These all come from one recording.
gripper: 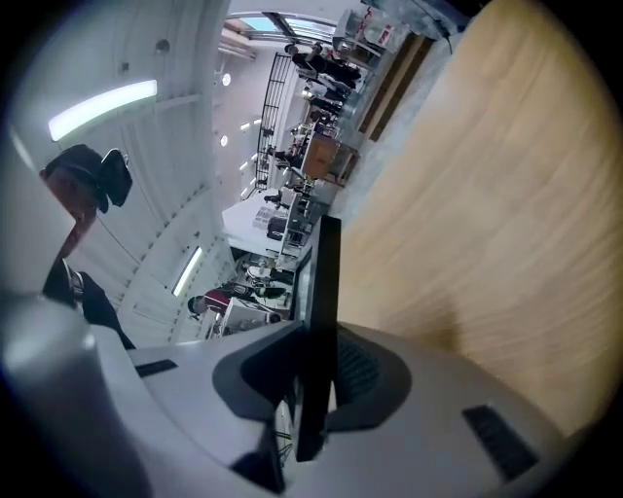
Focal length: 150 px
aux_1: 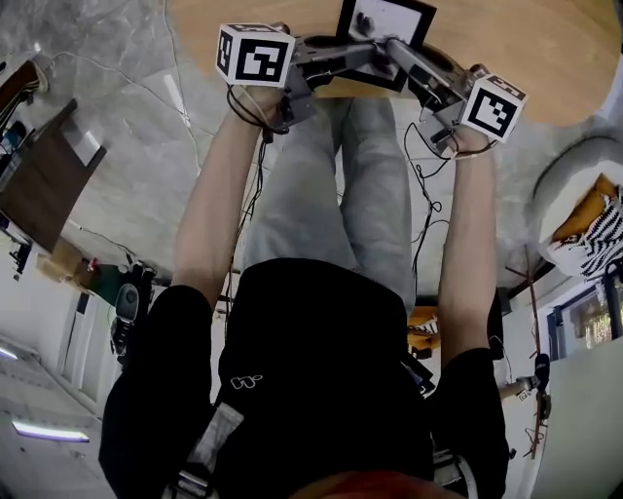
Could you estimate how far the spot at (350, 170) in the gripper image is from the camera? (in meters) Somewhere near 2.18m.
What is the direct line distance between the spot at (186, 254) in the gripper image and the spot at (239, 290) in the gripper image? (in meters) That's roughly 2.30m.
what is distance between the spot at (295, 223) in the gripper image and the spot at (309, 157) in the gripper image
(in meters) Roughly 1.82m.
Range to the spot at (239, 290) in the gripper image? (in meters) It's 1.70m away.
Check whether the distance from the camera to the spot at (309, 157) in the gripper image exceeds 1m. yes
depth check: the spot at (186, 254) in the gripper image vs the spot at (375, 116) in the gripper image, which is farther The spot at (186, 254) in the gripper image is further away.
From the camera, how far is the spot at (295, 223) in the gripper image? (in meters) The spot at (295, 223) in the gripper image sits about 3.61m away.
